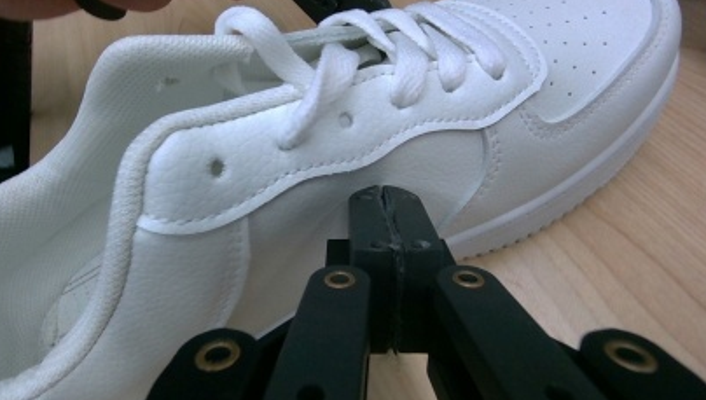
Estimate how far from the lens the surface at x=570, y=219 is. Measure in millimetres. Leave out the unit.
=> 153
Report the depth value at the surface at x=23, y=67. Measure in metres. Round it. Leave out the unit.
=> 0.29
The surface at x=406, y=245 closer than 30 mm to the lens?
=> No.
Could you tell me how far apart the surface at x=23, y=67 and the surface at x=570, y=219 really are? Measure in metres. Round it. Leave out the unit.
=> 0.38
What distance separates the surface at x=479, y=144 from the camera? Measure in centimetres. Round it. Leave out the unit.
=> 12
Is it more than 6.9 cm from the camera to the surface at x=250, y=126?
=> Yes.
